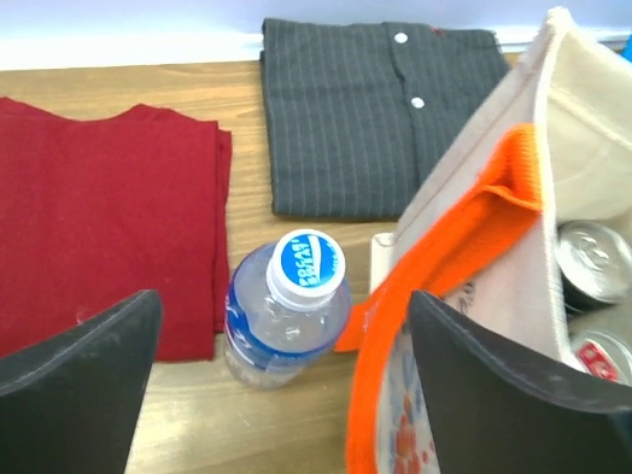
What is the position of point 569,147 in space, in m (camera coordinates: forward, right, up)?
(0.235, 0.125, 0.044)

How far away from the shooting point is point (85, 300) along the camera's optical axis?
348 mm

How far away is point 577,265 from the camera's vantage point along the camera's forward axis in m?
0.287

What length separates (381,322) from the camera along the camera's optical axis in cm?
24.5

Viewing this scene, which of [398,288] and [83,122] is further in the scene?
[83,122]

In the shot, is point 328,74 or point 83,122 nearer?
point 83,122

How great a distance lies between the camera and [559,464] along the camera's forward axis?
0.064 meters

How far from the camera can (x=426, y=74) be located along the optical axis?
1.613 feet

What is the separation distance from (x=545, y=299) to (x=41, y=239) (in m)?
0.356

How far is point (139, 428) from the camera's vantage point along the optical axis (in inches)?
13.33

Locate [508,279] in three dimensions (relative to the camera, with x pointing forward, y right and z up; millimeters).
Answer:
(181, 73, -16)

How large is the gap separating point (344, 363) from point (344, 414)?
0.039 m

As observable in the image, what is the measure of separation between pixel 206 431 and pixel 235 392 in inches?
1.36

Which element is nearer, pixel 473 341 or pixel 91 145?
pixel 473 341

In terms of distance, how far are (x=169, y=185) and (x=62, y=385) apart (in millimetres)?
329

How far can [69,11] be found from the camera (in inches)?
17.11

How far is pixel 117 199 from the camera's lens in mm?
388

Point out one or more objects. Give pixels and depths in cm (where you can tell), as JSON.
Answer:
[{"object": "table", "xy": [216, 454], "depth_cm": 34.2}, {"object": "water bottle", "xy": [291, 311]}]
